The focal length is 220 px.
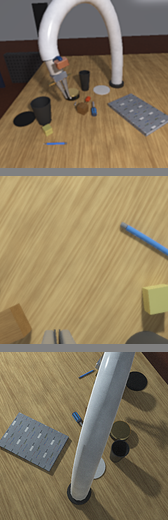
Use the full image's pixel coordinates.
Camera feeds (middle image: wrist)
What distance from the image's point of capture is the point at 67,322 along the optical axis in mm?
281

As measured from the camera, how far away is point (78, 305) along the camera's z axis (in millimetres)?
282

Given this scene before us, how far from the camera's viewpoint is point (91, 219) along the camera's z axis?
28.7cm

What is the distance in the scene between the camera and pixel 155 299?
252 mm

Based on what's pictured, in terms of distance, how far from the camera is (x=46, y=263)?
285mm

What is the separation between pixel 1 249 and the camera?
28.7cm

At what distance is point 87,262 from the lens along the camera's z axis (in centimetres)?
28.4
